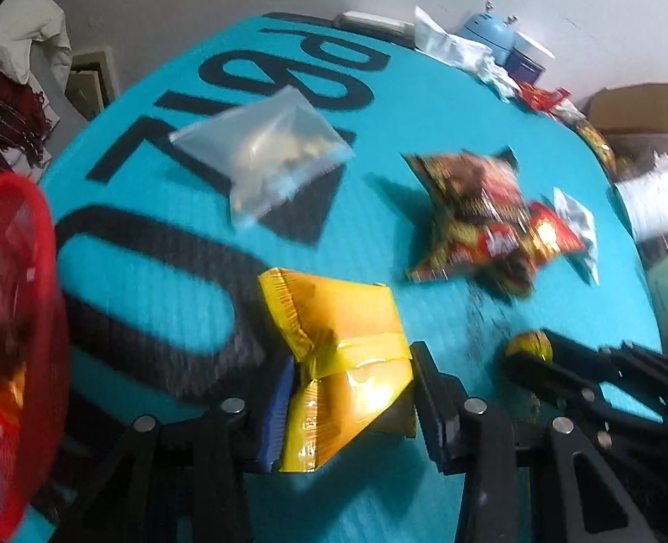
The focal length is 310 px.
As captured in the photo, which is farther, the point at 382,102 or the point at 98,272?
the point at 382,102

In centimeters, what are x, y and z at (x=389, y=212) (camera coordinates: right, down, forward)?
(3.4, -3.7, 18.3)

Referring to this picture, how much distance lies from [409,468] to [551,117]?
536 millimetres

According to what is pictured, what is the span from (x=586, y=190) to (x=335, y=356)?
0.365 meters

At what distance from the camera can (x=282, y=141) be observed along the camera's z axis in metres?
0.161

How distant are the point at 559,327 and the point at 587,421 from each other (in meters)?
0.109

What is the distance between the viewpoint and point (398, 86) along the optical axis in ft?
0.888

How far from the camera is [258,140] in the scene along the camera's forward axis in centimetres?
14.9

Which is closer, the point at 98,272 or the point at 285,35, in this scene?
the point at 98,272

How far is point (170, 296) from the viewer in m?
0.133

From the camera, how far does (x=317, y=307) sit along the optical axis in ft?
0.335

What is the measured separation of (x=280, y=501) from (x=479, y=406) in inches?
3.60

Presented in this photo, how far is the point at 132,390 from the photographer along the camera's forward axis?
0.354 feet

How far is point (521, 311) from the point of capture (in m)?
0.169

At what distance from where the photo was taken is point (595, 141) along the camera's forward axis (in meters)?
0.319

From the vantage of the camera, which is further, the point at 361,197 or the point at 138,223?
the point at 361,197

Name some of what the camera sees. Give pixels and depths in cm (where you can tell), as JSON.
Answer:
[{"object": "red mesh basket", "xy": [1, 316]}, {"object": "cardboard box", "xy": [661, 117]}, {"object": "yellow snack packet", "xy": [343, 346], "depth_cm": 9.4}, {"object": "clear bag", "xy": [263, 147]}]

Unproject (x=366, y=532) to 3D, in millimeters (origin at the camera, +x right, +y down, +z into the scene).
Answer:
(12, 115, 98)
